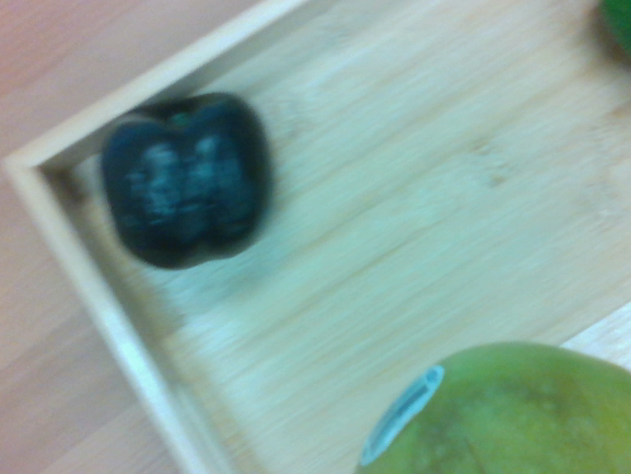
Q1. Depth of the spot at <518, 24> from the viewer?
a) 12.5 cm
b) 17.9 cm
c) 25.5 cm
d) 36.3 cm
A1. c

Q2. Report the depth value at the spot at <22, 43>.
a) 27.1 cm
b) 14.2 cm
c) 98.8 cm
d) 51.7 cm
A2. a

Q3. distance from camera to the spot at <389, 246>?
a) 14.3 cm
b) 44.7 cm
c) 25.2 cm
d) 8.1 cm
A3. c

